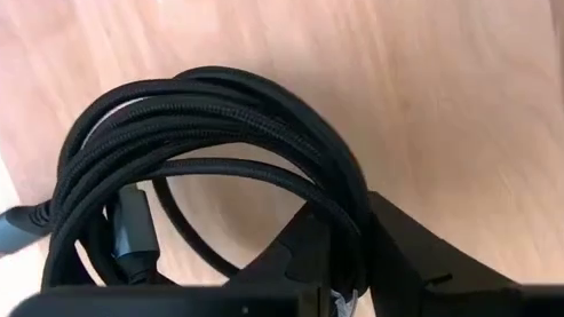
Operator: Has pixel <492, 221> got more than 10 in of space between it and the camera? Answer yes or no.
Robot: no
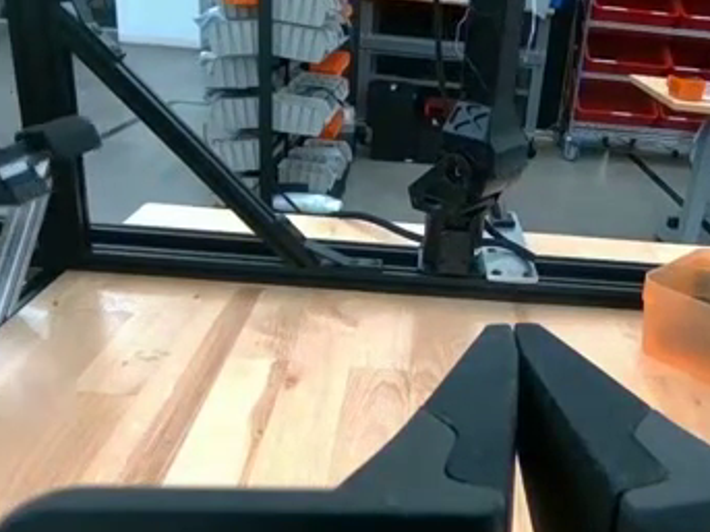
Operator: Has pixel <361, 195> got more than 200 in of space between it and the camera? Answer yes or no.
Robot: no
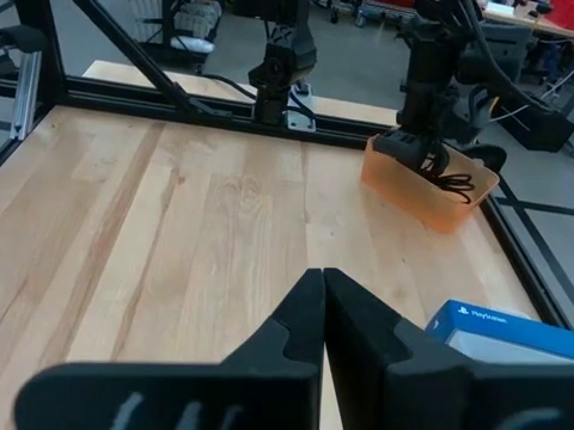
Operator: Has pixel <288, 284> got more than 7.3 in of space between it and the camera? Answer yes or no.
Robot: yes
